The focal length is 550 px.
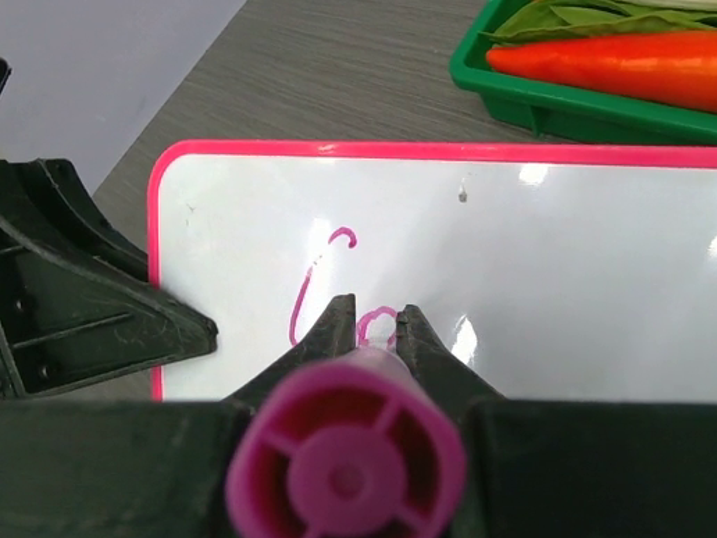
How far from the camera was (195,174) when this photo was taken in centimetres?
22.7

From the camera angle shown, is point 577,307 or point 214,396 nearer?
point 577,307

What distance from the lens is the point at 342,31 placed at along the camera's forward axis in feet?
1.704

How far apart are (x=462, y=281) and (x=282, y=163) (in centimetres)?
8.4

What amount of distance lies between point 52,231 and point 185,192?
5.9 cm

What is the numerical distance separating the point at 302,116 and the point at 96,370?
0.322 meters

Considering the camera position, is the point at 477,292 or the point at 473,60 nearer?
the point at 477,292

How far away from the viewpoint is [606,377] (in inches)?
6.12

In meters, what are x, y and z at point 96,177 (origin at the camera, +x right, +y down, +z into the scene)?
(-0.306, -0.108, 0.645)

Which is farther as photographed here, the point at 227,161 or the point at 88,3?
the point at 88,3

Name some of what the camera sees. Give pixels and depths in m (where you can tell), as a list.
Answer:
- whiteboard (606, 278): 0.152 m
- marker (345, 473)

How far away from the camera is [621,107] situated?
0.952 ft

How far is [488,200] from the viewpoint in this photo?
0.176 meters

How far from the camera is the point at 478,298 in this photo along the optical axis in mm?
180

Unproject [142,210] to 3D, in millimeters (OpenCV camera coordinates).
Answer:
(-210, -57, 538)

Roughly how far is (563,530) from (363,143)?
0.587 feet

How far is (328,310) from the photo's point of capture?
0.139 metres

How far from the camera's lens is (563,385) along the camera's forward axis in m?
0.164
